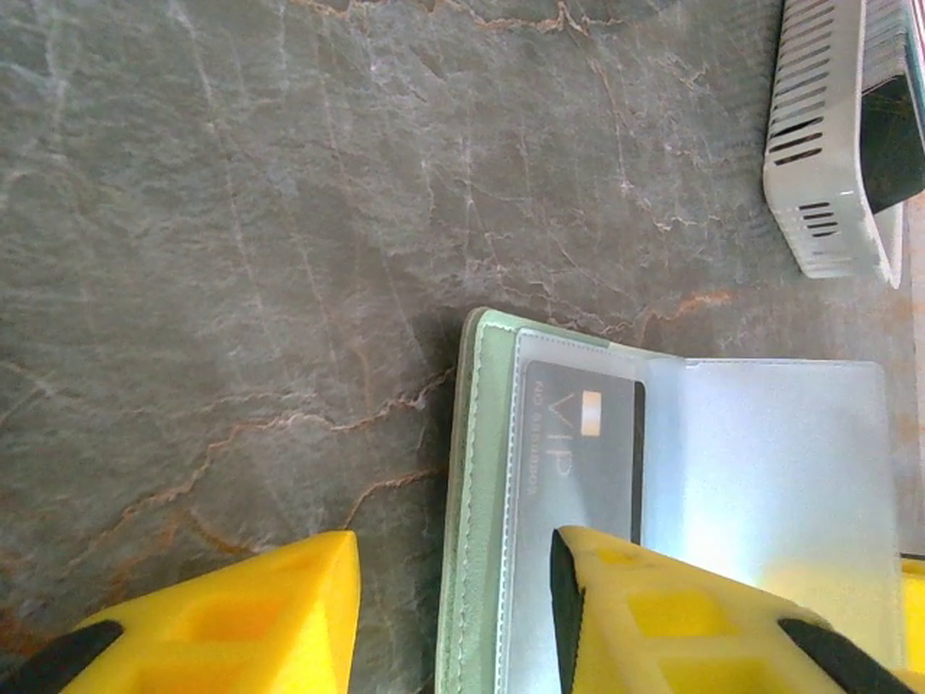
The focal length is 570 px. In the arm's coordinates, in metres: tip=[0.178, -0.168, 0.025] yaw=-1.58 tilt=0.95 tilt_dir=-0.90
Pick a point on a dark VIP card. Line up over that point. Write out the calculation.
Dark VIP card: at (580, 451)
Spot straight below the gripper: (387, 539)
Error right in the picture ~ 0.049 m
Error up in the picture ~ 0.013 m
Picture right, in the arm's axes = (cos(yaw), sin(yaw)) = (cos(-1.58), sin(-1.58)) = (-0.009, -1.000)
Picture up, in the arm's axes = (-sin(yaw), cos(yaw)) = (1.000, -0.009)
Move = error right * picture right + error up * picture up = 0.049 * (-0.009, -1.000) + 0.013 * (1.000, -0.009) = (0.013, -0.049) m
Target = tip + move = (0.178, -0.168) + (0.013, -0.049) = (0.191, -0.217) m
Distance to move = sqrt(0.013**2 + (-0.049)**2) = 0.051 m
Lined up to begin with (within 0.02 m)? 0.051 >= 0.02, so no
